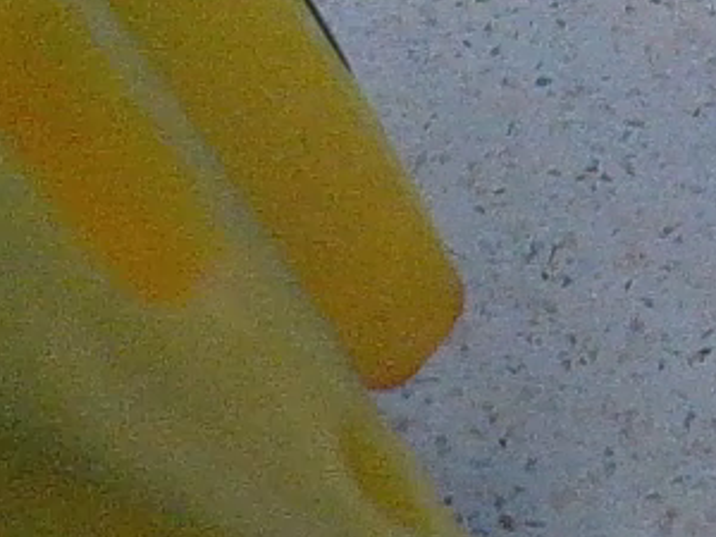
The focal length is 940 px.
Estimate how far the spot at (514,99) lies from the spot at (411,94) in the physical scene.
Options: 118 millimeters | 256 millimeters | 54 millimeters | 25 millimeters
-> 25 millimeters
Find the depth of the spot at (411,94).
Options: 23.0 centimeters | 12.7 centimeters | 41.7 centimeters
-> 23.0 centimeters
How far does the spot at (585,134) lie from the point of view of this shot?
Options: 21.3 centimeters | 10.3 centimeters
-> 21.3 centimeters
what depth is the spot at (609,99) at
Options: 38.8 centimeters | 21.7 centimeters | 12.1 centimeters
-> 21.7 centimeters
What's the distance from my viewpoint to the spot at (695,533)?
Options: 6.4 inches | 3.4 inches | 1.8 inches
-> 6.4 inches
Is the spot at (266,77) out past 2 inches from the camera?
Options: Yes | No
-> Yes
